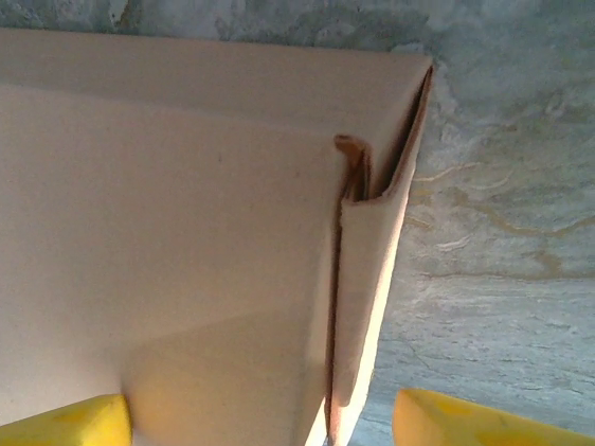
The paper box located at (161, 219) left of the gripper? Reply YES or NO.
YES
